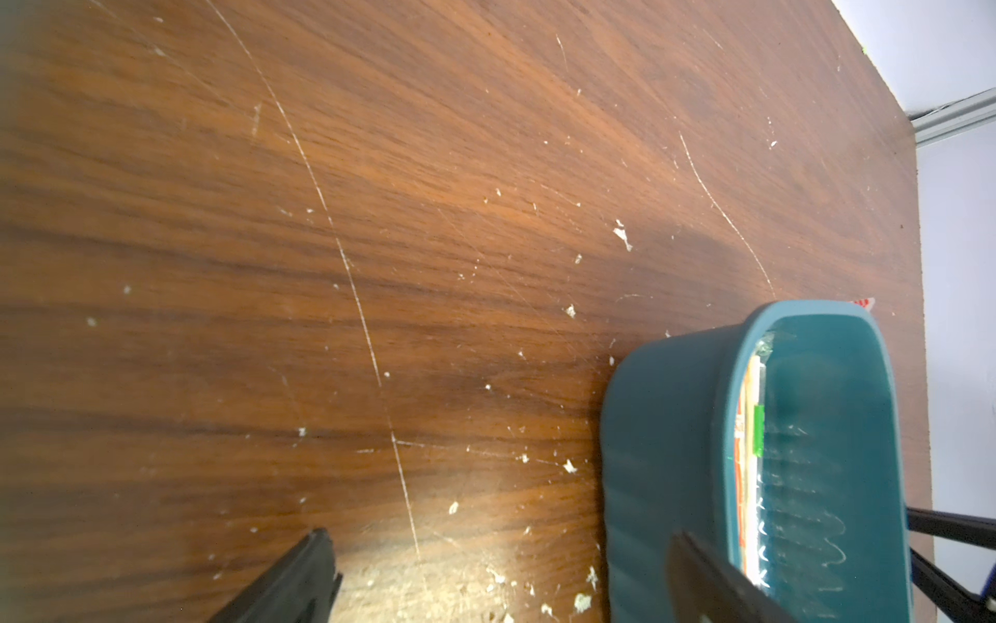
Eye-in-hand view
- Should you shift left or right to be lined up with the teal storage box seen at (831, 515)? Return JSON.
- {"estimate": "right"}
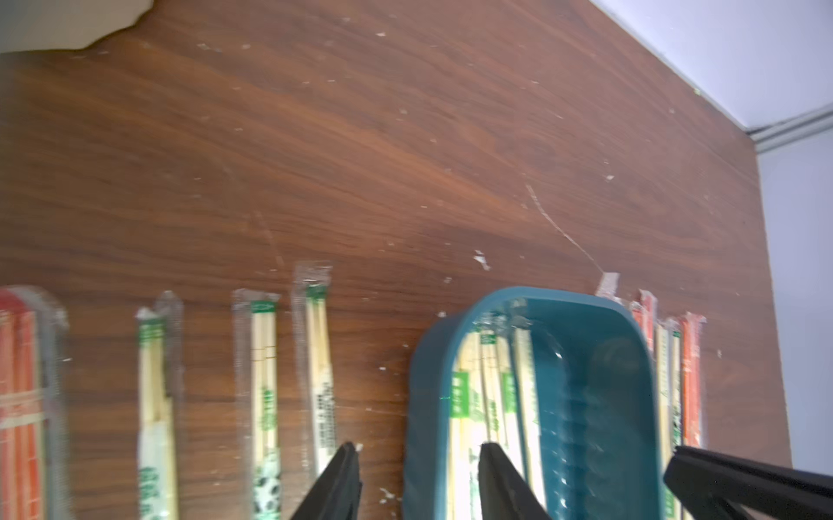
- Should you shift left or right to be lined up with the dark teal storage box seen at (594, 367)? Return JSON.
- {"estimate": "right"}
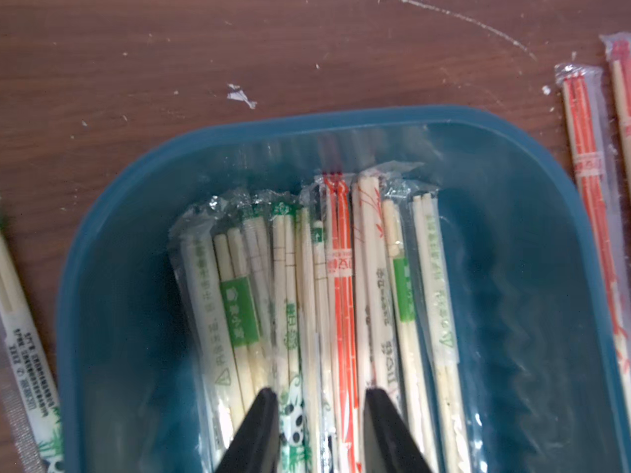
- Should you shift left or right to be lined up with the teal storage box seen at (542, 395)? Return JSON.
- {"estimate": "right"}
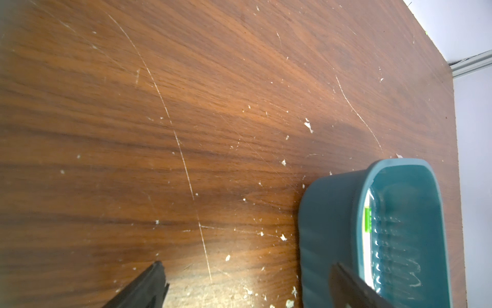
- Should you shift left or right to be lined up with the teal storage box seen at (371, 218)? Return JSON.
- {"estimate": "right"}
